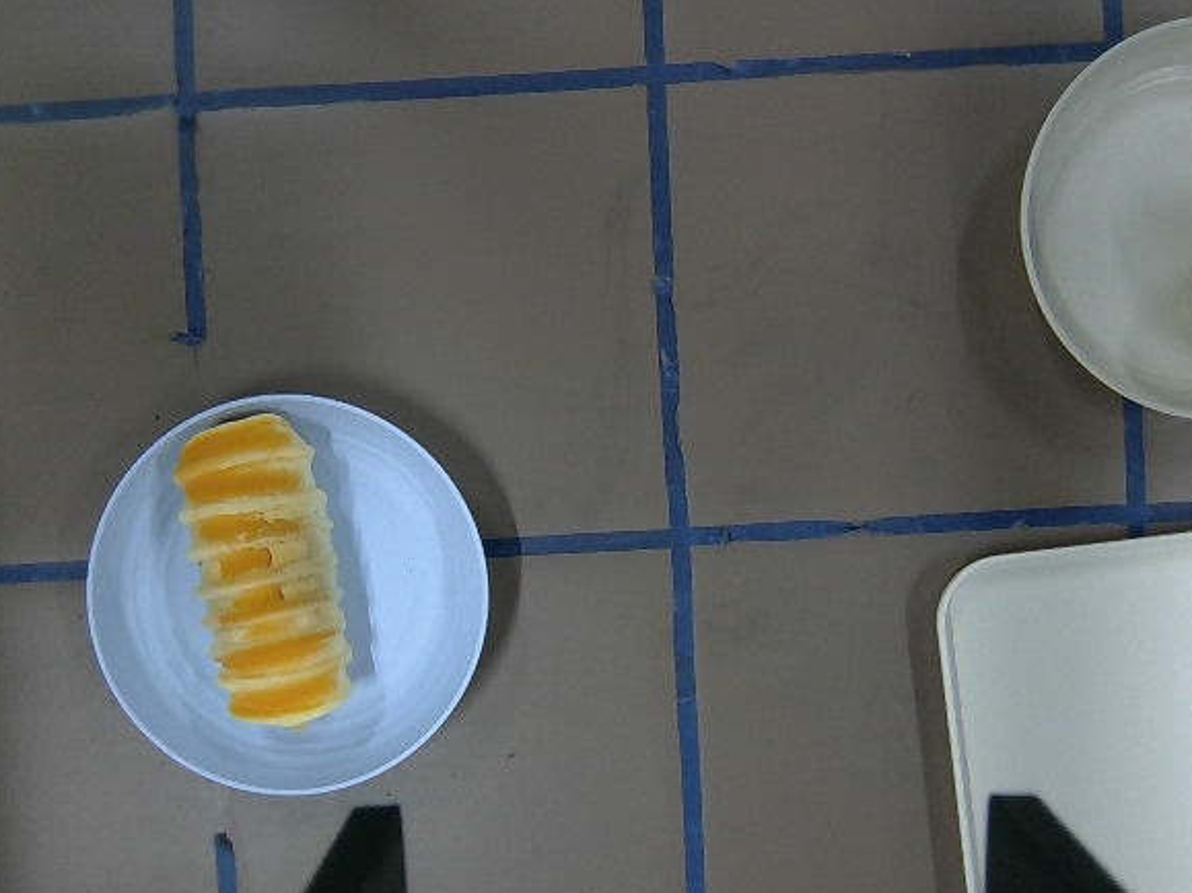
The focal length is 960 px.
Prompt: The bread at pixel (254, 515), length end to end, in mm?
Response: 150 millimeters

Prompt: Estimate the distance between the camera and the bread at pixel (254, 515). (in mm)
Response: 455 millimeters

